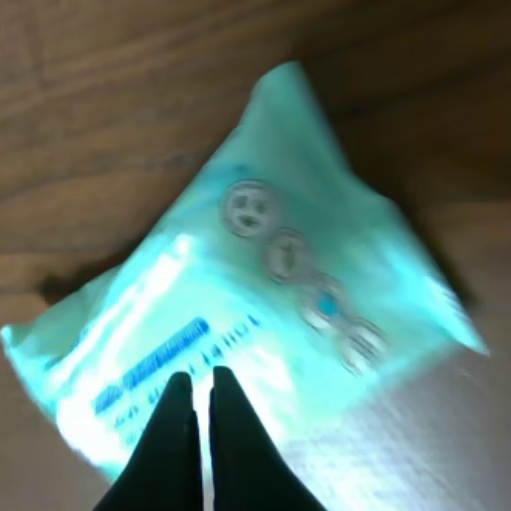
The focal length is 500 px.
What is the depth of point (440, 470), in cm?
14.4
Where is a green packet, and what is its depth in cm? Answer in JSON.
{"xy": [280, 284], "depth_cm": 12.2}
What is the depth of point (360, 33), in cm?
13.5
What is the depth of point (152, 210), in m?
0.163
